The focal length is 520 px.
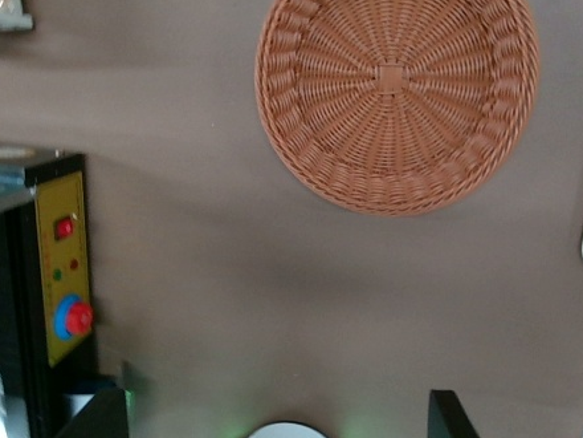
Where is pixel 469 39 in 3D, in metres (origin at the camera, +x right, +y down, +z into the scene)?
(0.192, -0.193, 0.546)

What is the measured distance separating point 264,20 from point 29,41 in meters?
0.30

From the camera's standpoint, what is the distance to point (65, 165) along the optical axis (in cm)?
63.8

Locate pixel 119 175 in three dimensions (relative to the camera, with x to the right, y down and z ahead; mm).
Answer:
(-222, -55, 681)

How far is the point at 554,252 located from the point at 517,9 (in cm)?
28.8

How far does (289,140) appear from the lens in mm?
585

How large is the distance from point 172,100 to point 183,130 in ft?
0.13

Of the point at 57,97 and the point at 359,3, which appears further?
the point at 57,97

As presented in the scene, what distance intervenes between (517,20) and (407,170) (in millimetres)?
192

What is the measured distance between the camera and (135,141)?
66.4 centimetres

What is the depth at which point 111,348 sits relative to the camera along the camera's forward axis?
2.490 ft

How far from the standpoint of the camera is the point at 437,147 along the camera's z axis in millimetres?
583

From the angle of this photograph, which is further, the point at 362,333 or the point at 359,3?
the point at 362,333

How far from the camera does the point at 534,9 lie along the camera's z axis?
540 millimetres

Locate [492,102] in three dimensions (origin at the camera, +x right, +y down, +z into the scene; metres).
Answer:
(0.220, -0.127, 0.553)

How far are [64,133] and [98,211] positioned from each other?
0.356 feet

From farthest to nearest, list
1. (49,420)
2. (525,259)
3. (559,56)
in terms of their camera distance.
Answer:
(49,420) > (525,259) > (559,56)

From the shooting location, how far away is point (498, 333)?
2.120 ft

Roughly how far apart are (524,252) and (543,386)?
19.2cm

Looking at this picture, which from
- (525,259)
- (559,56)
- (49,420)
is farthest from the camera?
(49,420)

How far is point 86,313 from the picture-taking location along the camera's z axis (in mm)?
698

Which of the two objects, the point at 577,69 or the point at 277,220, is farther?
the point at 277,220

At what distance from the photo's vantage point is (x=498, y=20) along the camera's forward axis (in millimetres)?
518
